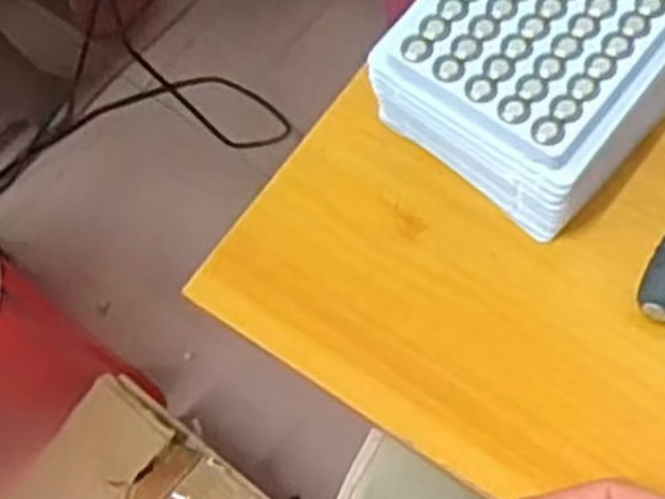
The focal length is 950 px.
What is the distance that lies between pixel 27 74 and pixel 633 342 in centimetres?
70.2

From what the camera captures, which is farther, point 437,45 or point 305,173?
point 305,173

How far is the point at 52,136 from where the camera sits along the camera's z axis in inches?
37.46

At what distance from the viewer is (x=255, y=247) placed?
0.398 m

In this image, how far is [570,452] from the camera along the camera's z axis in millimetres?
356

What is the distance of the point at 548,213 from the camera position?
0.362 meters

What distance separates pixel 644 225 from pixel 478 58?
3.82 inches

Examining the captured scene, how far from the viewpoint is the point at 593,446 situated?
0.356 meters

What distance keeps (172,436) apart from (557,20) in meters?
0.452

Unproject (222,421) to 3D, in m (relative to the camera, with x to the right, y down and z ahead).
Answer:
(-0.097, 0.156, 0.859)

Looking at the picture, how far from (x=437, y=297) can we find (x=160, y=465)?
1.225 ft

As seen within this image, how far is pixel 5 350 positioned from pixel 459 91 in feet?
1.361

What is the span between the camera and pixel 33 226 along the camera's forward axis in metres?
0.948

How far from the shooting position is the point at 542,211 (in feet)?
1.188

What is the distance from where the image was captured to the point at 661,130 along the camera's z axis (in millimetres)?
397

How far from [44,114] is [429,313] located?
66.1 centimetres

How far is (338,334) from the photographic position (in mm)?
381

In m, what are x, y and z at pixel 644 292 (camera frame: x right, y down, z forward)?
(0.121, 0.017, 0.358)

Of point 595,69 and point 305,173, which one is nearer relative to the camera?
point 595,69

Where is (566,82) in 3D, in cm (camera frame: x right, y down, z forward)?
(8.8, -6.2, 35.2)

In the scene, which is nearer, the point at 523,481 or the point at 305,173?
the point at 523,481
